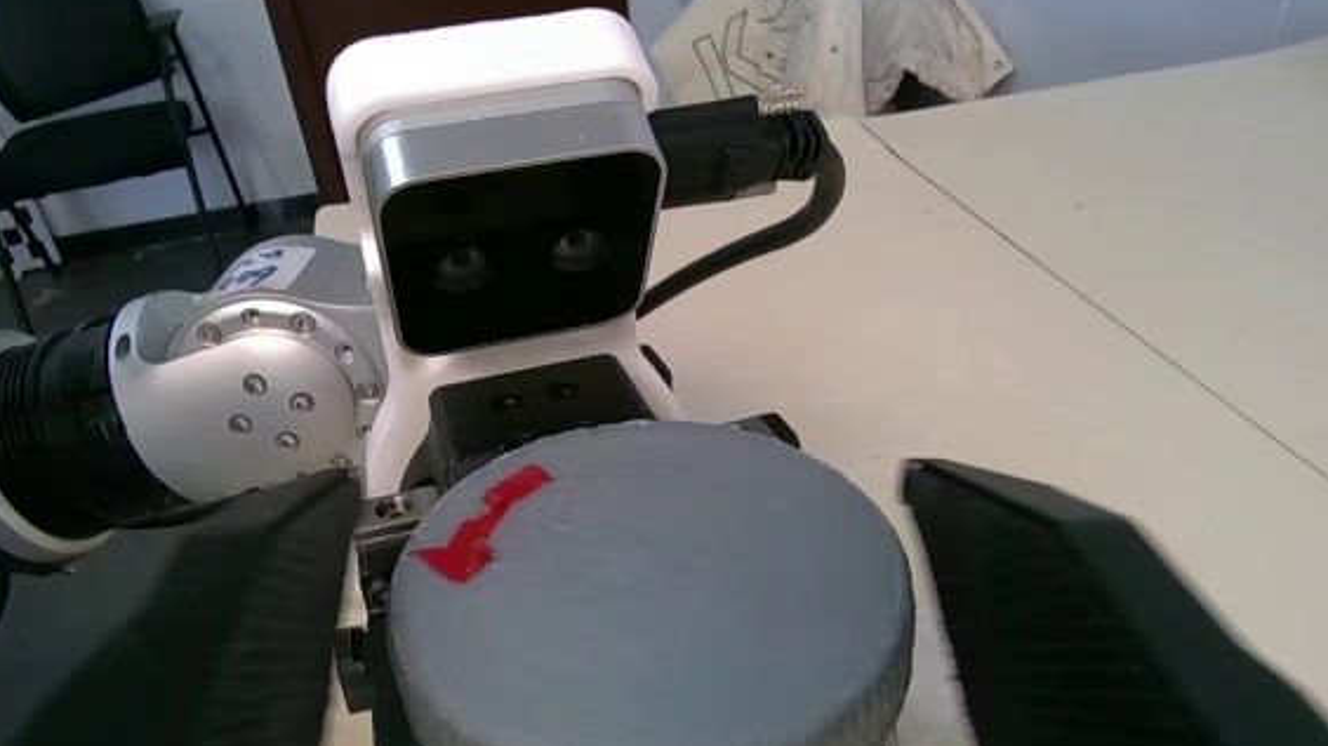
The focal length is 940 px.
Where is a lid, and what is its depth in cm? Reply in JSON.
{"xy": [655, 615], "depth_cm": 8.1}
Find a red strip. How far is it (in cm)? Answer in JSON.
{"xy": [467, 556], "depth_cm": 8.9}
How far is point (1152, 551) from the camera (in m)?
0.072
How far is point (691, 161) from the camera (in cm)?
15.9
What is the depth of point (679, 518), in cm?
9.0
